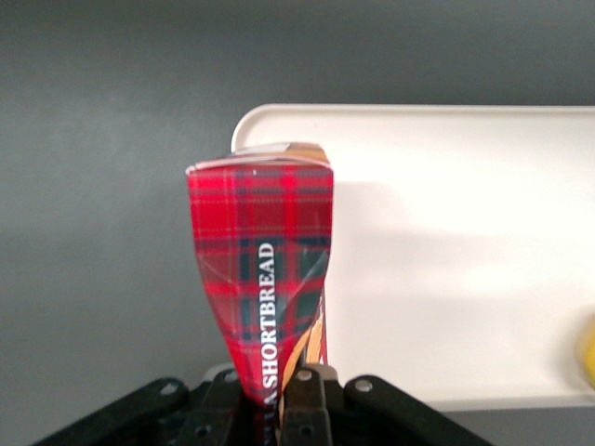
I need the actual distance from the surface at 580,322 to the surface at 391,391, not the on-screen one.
around 13.0 inches
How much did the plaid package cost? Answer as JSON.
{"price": null, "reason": "can't tell from the photo"}
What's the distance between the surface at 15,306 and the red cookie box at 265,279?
around 12.1 inches
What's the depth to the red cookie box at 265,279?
around 4.0 inches
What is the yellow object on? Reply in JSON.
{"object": "yellow object", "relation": "on", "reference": "white tray"}
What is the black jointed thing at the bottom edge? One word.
Gripper
